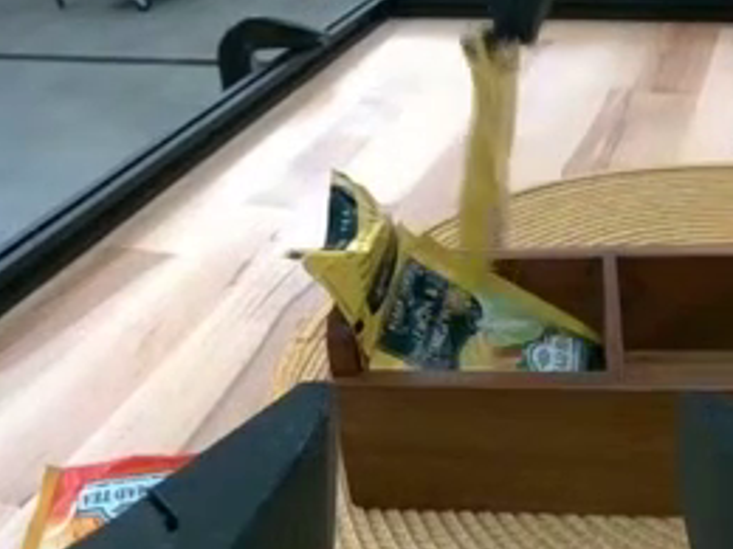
Q: How much farther from the viewer is pixel (88, 460) than pixel (460, 485)?
A: roughly 0.053 m
Q: Estimate depth: pixel (469, 333).
A: roughly 0.273 m
Q: depth of pixel (145, 358)
A: roughly 0.368 m
Q: What depth would a depth sensor at the camera report for pixel (9, 316)?
A: roughly 0.410 m
